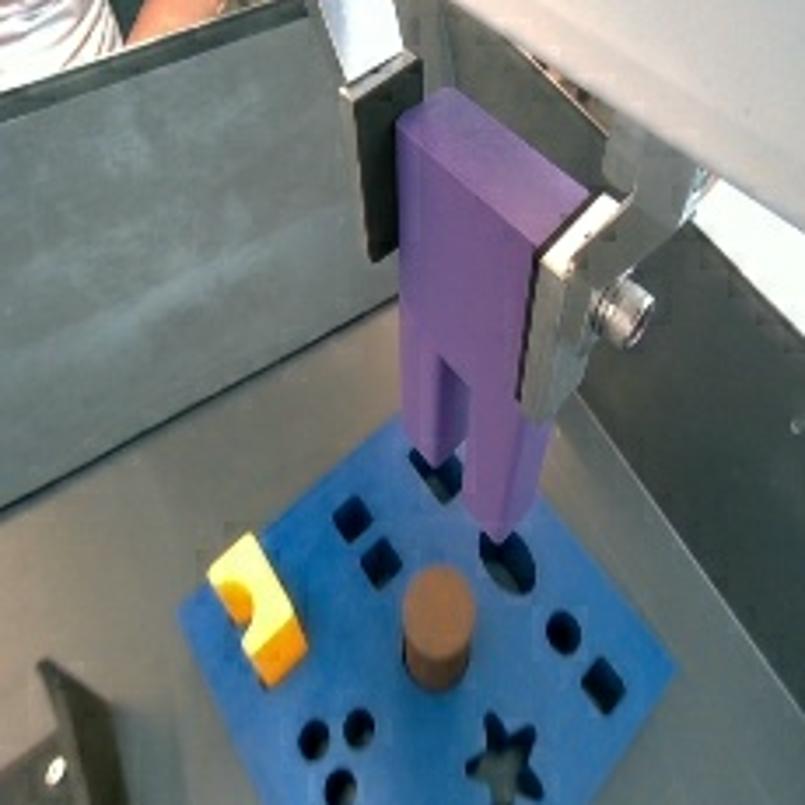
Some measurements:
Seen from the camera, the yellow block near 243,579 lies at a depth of 12 inches.
